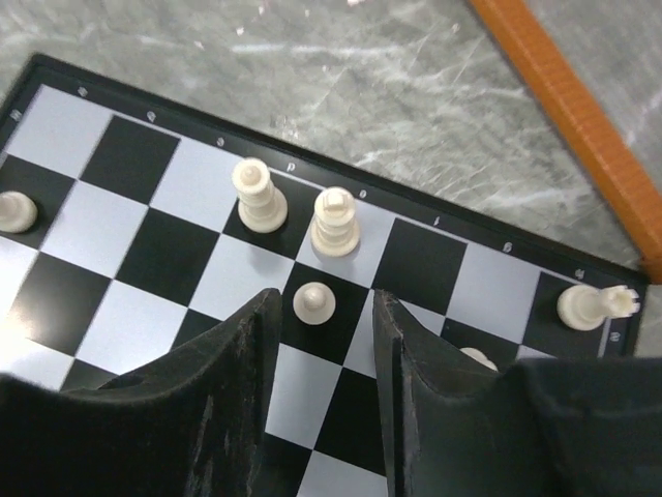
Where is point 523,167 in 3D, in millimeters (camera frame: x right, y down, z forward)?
(91, -38, 208)

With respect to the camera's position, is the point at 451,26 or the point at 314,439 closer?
the point at 314,439

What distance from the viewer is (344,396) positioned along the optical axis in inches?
6.62

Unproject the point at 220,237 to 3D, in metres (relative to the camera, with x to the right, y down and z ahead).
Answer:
(-0.044, -0.004, 0.180)

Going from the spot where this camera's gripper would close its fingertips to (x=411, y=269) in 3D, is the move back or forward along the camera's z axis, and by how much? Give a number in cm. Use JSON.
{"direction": "forward", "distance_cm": 3.0}

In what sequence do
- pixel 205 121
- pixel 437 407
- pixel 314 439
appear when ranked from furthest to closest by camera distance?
pixel 205 121 > pixel 314 439 > pixel 437 407

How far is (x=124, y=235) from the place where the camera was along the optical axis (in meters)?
0.18

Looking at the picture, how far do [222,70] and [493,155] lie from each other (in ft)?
0.44

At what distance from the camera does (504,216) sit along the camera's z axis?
0.664ft

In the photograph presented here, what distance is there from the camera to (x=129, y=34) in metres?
0.22

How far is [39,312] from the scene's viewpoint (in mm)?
171

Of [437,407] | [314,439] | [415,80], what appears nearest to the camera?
[437,407]

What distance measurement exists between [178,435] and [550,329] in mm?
158

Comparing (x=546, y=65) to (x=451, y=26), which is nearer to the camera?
(x=546, y=65)

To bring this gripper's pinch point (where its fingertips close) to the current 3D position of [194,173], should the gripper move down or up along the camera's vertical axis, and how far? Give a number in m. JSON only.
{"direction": "up", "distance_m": 0.049}

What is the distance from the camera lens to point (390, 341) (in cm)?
9.6

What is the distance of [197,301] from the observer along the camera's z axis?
0.17 metres

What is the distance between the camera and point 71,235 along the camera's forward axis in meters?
0.18

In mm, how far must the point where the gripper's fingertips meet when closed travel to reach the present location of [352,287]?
29

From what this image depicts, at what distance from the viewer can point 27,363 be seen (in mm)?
167

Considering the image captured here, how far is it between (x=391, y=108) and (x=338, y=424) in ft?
0.47

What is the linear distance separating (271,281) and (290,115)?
3.23 inches

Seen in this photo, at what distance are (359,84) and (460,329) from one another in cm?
12.3

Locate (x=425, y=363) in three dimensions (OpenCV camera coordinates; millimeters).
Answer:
(17, 21, 81)

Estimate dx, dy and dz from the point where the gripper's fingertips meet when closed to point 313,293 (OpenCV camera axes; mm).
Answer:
(-5, -1, 19)

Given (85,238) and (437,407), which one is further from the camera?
(85,238)

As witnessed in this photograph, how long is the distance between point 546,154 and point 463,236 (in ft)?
0.22
